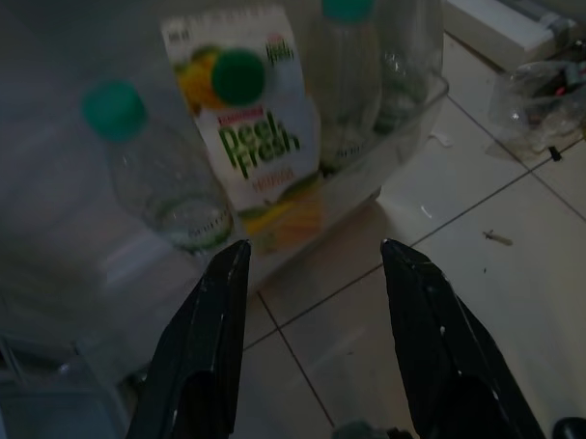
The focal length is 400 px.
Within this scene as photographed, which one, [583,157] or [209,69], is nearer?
[209,69]

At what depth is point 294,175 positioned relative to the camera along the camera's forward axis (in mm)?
248

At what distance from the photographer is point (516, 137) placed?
76.6 centimetres

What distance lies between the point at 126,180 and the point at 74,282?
0.478 feet

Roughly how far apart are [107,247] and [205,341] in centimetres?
24.7

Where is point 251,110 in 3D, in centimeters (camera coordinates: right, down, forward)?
(-2.1, -5.6, 20.0)

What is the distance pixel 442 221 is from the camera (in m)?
0.707

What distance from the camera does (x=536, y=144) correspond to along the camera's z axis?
760 mm

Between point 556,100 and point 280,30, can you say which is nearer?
point 280,30

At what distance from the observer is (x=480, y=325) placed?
0.076 metres

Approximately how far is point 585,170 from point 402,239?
15.18 inches

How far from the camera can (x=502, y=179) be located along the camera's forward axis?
739 mm

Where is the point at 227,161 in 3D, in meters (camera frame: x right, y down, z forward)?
(-0.036, -0.032, 0.217)

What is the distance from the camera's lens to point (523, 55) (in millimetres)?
770

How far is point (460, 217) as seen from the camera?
70.9 centimetres

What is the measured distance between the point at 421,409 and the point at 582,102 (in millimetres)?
894

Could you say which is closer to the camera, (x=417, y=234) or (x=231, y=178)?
(x=231, y=178)

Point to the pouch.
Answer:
(253,129)
